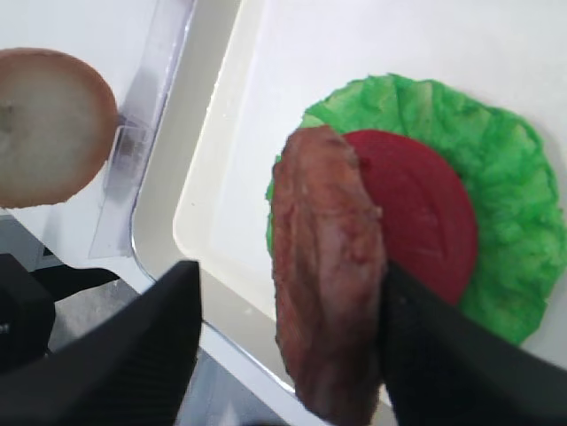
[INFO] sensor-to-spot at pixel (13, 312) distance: 0.362 metres
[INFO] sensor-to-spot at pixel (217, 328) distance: 0.233 metres
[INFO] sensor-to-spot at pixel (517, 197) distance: 0.151 metres
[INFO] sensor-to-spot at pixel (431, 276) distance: 0.157 metres
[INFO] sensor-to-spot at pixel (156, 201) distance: 0.260 metres
